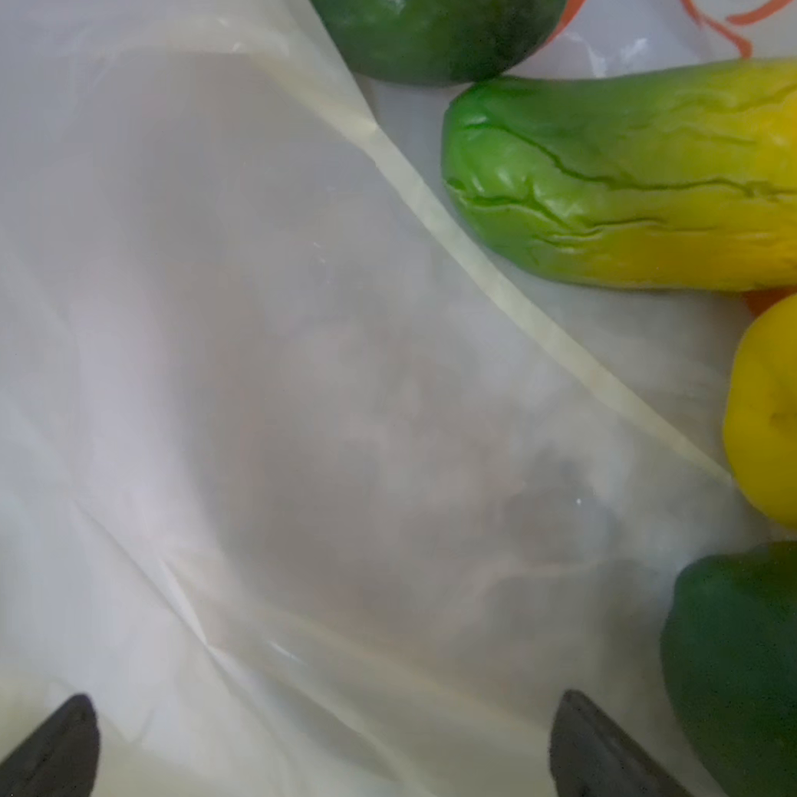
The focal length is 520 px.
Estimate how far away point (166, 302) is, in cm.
17.9
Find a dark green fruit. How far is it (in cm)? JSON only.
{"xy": [417, 26], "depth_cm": 13.8}
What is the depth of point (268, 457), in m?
0.17
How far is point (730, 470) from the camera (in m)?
0.15
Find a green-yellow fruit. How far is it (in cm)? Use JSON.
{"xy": [739, 173], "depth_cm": 12.8}
